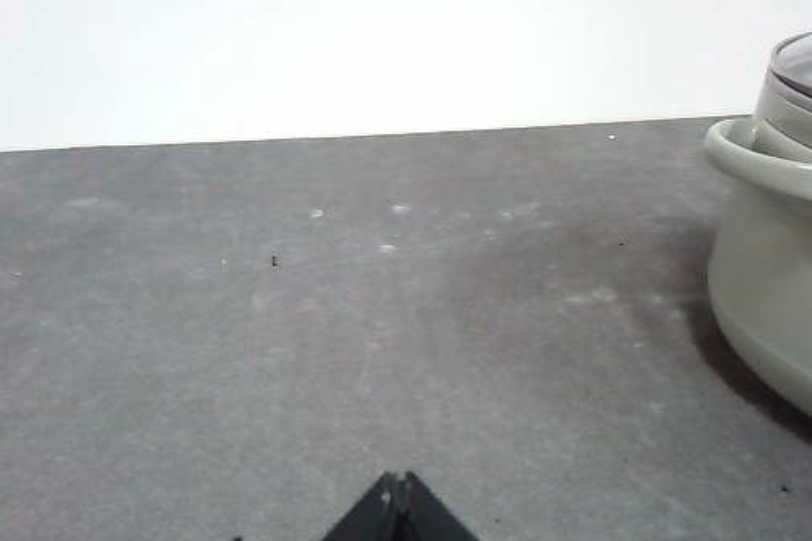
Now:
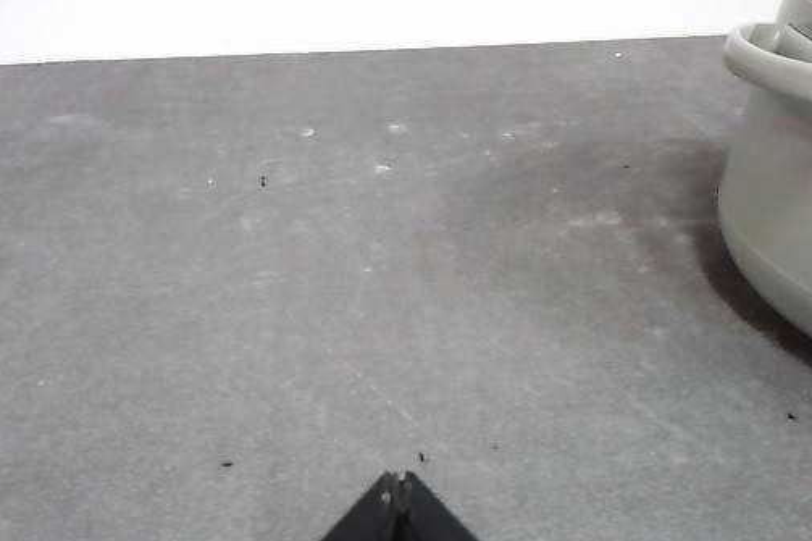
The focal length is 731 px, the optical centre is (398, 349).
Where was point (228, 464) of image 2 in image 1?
[239, 538]
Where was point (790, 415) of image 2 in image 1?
[783, 488]
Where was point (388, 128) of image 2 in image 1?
[393, 209]
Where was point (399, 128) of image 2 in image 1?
[403, 209]
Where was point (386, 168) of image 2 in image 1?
[391, 247]
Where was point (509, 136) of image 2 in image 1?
[508, 216]
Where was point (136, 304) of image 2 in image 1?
[152, 381]
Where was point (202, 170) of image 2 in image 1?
[216, 251]
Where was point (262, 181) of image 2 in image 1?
[273, 261]
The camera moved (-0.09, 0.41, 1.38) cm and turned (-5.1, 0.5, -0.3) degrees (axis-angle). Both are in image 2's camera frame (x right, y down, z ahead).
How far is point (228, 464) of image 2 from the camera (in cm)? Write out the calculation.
In image 1: (239, 538)
Lens distortion: small
Corrected for the turn = (239, 538) rotated by (5.1, -0.5, 0.3) degrees = (235, 469)
Shift in x = 235 - 228 = 7 px, too small to triangulate
Estimated depth ~ 27.3 cm
